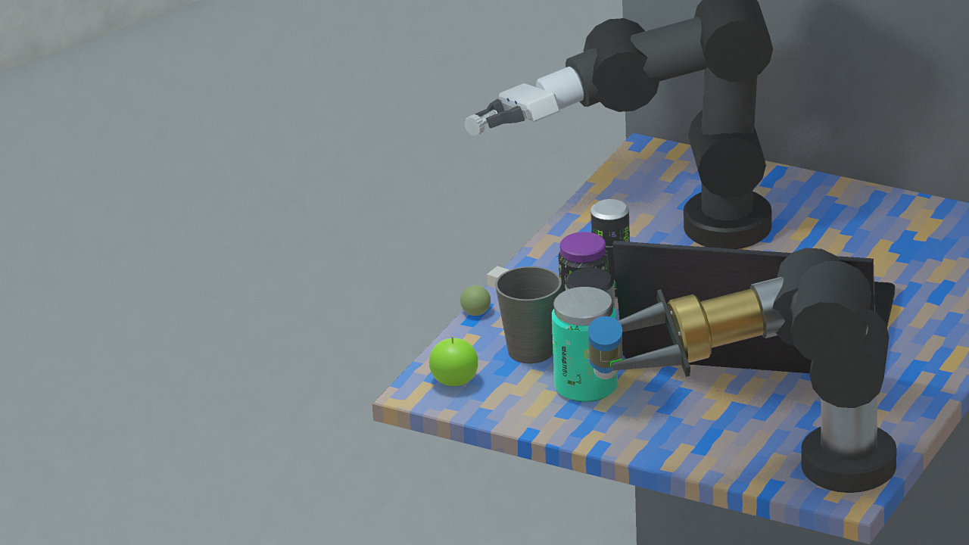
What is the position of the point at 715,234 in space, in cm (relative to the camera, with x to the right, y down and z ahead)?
(32.6, -5.4, 554.6)

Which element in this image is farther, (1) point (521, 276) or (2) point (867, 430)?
(1) point (521, 276)

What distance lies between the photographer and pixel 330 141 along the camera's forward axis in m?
7.776

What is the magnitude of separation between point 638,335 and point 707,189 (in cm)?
35.6

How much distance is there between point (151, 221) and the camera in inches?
296.51

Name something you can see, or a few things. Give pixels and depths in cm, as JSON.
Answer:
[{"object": "bottle", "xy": [604, 345], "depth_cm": 499.0}, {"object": "cup", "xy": [528, 311], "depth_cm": 526.6}]

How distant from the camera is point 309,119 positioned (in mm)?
7855

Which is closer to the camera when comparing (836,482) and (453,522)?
(836,482)

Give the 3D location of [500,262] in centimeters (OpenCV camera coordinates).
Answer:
(3.0, -1.9, 734.5)

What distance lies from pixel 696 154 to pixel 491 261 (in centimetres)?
185.6

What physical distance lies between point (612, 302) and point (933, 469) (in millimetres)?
914

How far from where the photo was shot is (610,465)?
511.1 centimetres

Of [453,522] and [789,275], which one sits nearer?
[789,275]

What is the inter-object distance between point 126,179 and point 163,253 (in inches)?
12.20

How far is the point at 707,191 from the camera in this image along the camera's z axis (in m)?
5.553

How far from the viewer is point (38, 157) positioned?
7.769 m

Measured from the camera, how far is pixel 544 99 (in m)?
5.440

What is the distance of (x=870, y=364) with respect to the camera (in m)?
4.927
